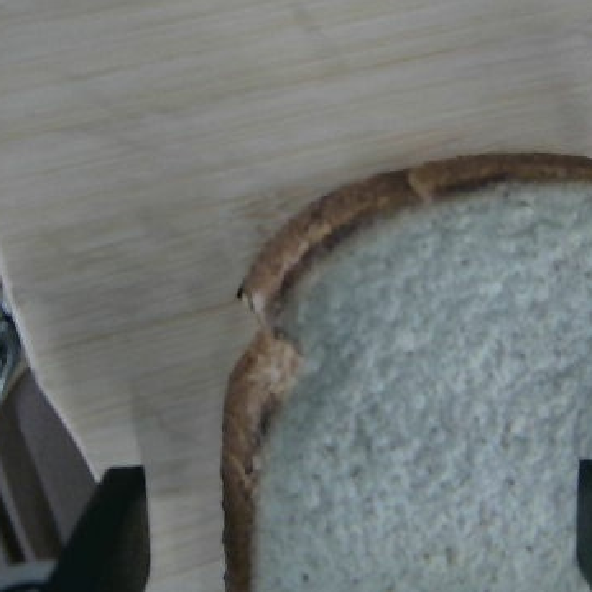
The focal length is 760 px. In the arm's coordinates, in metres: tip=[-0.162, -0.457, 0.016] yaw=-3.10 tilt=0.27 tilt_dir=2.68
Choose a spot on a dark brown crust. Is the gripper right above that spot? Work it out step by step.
Dark brown crust: at (267, 372)
Where the gripper would land: (357, 484)
Error right in the picture ≈ -0.020 m
Error up in the picture ≈ 0.031 m
Picture right, in the arm's axes = (cos(yaw), sin(yaw)) = (cos(-3.10), sin(-3.10)) = (-0.999, -0.042)
Picture up, in the arm's axes = (-sin(yaw), cos(yaw)) = (0.042, -0.999)
Move = error right * picture right + error up * picture up = -0.020 * (-0.999, -0.042) + 0.031 * (0.042, -0.999) = (0.021, -0.030) m
Target = tip + move = (-0.162, -0.457) + (0.021, -0.030) = (-0.141, -0.487) m
Length of the move = sqrt(0.021^2 + (-0.030)^2) = 0.037 m
Lined up (within 0.02 m)? 0.037 >= 0.02, so no
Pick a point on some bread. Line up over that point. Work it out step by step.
Bread: at (471, 328)
Where the gripper would land: (357, 484)
Error right in the picture ≈ 0.021 m
Error up in the picture ≈ 0.036 m
Picture right, in the arm's axes = (cos(yaw), sin(yaw)) = (cos(-3.10), sin(-3.10)) = (-0.999, -0.042)
Picture up, in the arm's axes = (-sin(yaw), cos(yaw)) = (0.042, -0.999)
Move = error right * picture right + error up * picture up = 0.021 * (-0.999, -0.042) + 0.036 * (0.042, -0.999) = (-0.019, -0.037) m
Target = tip + move = (-0.162, -0.457) + (-0.019, -0.037) = (-0.181, -0.494) m
Length of the move = sqrt((-0.019)^2 + (-0.037)^2) = 0.042 m
Lined up before the move (within 0.02 m)? 0.042 >= 0.02, so no
